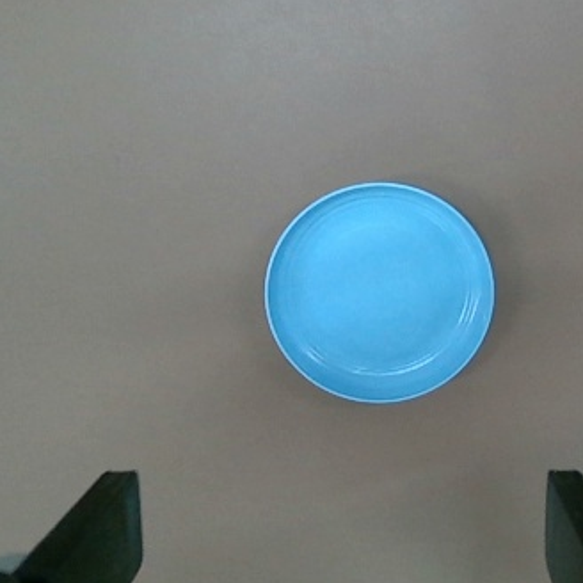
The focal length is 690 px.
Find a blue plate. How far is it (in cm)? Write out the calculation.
Location: (377, 278)
Edge pixels: (265, 293), (493, 293)
Size in pixels = 493 - 265 = 228 px
True size ≈ 19.7 cm
Distance from the camera = focal length * true size / size in pixels = 690 * 19.7 / 228 = 59.6 cm
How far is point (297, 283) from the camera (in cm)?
60.8
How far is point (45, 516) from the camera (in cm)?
65.4
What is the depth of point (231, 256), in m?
0.610
